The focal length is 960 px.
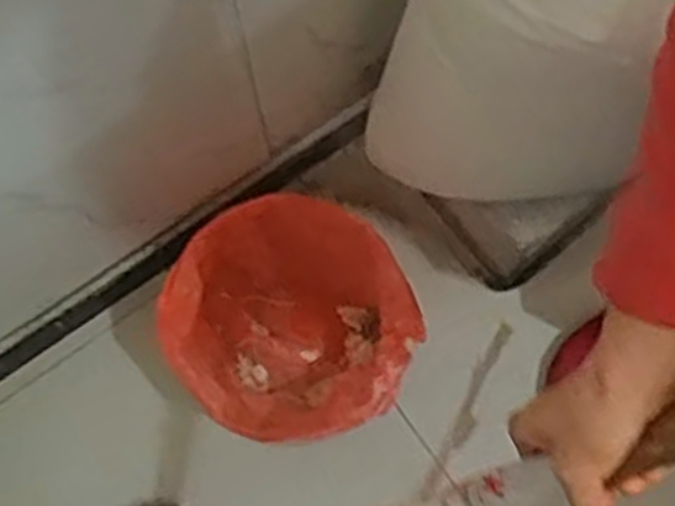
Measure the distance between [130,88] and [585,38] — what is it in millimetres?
395

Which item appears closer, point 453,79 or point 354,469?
point 453,79

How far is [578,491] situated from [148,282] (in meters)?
0.820

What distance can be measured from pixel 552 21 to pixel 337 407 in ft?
1.591

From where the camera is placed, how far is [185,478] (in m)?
1.257

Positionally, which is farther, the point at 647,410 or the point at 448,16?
the point at 448,16

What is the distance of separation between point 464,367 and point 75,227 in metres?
0.526

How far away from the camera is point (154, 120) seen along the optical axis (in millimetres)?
930

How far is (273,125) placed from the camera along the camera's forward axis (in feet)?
3.685

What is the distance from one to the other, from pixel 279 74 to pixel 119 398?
1.800 ft

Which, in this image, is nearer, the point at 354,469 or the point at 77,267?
the point at 77,267

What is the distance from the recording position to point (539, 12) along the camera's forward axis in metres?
0.784

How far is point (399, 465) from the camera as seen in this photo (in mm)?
1291

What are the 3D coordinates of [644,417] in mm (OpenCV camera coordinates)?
(160, 86, 499)

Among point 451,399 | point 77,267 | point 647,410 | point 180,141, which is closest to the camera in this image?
point 647,410

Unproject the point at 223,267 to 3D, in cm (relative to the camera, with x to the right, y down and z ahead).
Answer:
(-13.5, 1.7, 114.7)

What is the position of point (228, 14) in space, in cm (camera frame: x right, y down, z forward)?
(-9.7, -21.3, 86.1)

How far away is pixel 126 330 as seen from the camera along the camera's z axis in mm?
1284

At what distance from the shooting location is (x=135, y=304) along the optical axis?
1.268 meters

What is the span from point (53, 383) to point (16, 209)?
0.431 metres

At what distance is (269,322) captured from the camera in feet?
3.886

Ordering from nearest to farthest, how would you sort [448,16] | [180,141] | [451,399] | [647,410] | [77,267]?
[647,410], [448,16], [180,141], [77,267], [451,399]

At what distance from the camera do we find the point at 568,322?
1.220m
